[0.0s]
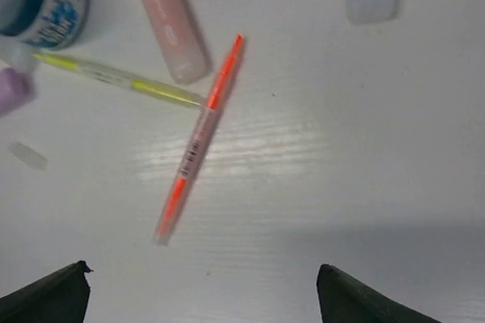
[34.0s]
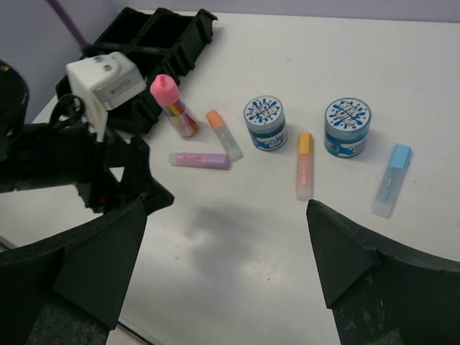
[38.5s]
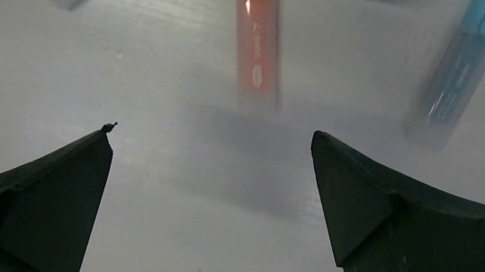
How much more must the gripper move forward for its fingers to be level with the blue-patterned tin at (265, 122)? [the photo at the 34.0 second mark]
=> 254 millimeters.
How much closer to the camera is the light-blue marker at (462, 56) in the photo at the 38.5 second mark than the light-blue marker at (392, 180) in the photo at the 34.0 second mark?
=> 196 millimeters.
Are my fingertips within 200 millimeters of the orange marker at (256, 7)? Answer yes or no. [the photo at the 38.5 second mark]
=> Yes.
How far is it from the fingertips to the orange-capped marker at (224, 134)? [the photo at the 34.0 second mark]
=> 375 millimeters.
